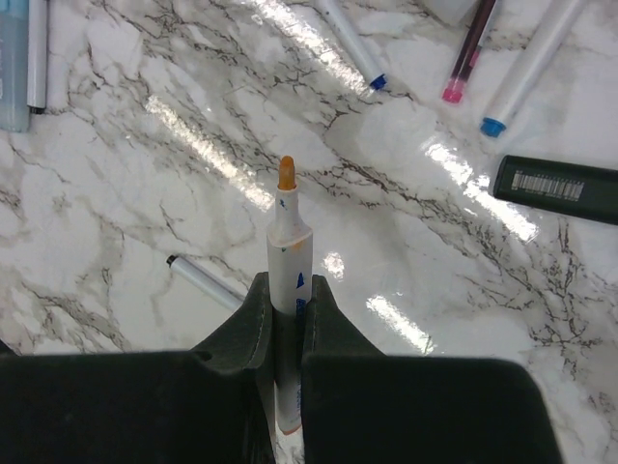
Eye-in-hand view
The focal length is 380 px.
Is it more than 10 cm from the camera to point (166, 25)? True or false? true
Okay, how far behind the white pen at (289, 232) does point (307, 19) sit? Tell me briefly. About 11.4 cm.
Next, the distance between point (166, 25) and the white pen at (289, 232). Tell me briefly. Somewhere around 20.1 cm.
